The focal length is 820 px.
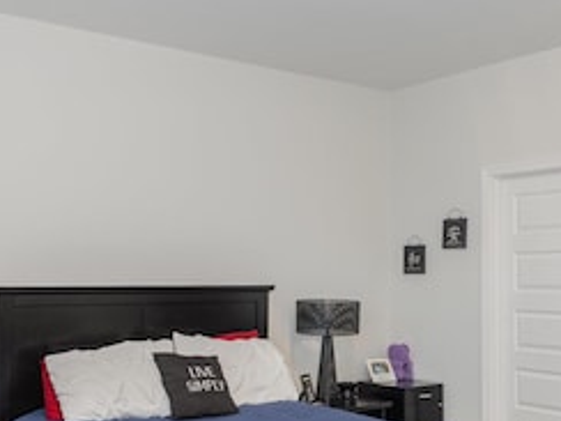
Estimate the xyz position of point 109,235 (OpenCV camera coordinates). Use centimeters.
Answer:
(-93, 14, 449)

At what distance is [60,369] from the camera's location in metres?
3.86

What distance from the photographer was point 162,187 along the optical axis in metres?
4.71

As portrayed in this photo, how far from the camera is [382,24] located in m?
4.24

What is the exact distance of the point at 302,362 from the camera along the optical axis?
204 inches

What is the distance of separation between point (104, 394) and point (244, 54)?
2174mm

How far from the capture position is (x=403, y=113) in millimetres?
5663

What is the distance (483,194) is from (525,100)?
61 cm

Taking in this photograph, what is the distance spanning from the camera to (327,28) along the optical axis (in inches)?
171

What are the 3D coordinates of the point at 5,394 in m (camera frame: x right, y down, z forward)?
(-1.33, 0.89, 4.00)

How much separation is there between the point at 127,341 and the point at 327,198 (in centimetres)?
175

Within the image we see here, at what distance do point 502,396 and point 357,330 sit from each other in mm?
955

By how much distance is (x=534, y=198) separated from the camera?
15.8 ft

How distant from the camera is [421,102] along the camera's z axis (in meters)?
5.51

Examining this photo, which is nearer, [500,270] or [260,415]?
[260,415]

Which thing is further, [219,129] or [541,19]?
[219,129]

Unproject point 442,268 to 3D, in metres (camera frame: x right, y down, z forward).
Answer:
(1.04, 0.37, 5.28)

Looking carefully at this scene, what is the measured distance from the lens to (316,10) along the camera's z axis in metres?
4.04

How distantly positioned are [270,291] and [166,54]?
1.53 meters

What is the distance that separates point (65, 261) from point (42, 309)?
0.31 m

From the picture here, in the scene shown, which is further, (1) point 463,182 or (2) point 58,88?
(1) point 463,182
